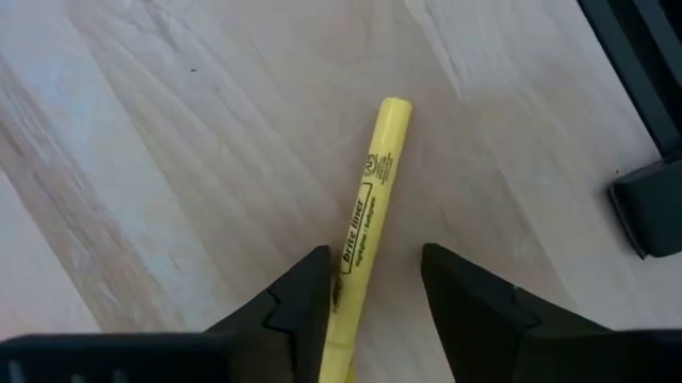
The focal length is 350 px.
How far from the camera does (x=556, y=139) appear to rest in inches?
3.51

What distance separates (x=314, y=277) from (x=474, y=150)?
52mm

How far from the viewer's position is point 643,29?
0.281ft

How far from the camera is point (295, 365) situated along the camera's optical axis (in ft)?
0.197

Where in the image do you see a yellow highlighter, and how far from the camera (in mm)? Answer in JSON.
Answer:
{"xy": [367, 192], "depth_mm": 90}

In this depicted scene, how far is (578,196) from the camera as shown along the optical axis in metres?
0.090

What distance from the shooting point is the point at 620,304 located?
92mm

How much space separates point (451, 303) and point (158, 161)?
3.38 inches

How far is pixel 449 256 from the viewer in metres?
0.087

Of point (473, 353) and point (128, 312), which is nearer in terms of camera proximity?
point (473, 353)

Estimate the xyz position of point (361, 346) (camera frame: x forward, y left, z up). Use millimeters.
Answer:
(99, -5, -43)

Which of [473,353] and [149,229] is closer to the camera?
[473,353]

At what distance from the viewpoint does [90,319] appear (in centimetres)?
9.9

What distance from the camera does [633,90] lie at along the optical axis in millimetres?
87

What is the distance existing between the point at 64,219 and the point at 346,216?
0.080 metres

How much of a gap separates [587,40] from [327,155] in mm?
72

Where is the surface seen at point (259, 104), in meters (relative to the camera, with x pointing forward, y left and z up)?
(0.092, 0.022, 0.024)
